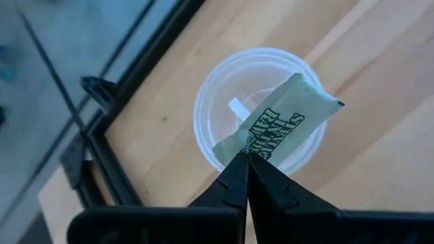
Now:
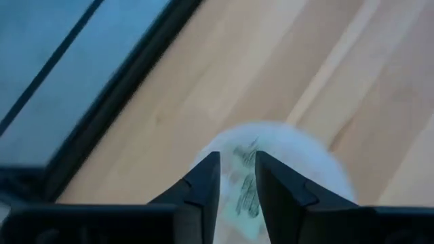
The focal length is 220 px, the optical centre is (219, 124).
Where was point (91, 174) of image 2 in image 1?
[146, 91]
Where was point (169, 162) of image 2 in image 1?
[200, 87]
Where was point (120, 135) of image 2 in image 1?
[168, 63]
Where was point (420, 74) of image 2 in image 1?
out of view
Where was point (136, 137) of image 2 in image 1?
[179, 66]
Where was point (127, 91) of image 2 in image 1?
[177, 27]
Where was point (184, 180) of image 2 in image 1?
on the gripper
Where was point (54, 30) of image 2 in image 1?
out of view
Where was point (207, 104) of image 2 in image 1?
[238, 41]
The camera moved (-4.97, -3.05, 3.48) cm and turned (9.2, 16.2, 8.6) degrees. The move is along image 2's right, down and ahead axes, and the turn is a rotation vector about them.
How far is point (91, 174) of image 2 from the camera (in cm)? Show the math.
Match in image 1: (146, 91)
Lens distortion: small
Corrected for the turn = (146, 91) rotated by (-9.2, -16.2, -8.6) degrees = (66, 142)
Shift in y = 142 - 174 = -32 px
Pixels from centre = 142 - 124 = 18 px
Depth = (focal length * move down - pixels from centre * move ahead) / shift = (220 * (-3.05) - 18 * 3.48) / (-32) = (-671 - 62.64) / (-32) = -733.64 / (-32) = 22.9 cm
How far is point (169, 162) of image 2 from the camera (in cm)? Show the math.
Match in image 1: (200, 87)
Lens distortion: small
Corrected for the turn = (200, 87) rotated by (-9.2, -16.2, -8.6) degrees = (132, 130)
Shift in x = 132 - 169 = -37 px
Pixels from centre = 132 - 219 = -87 px
Depth = (focal length * move right - pixels from centre * move ahead) / shift = (220 * (-4.97) - (-87) * 3.48) / (-37) = (-1093.4 - (-302.76)) / (-37) = -790.64 / (-37) = 21.4 cm
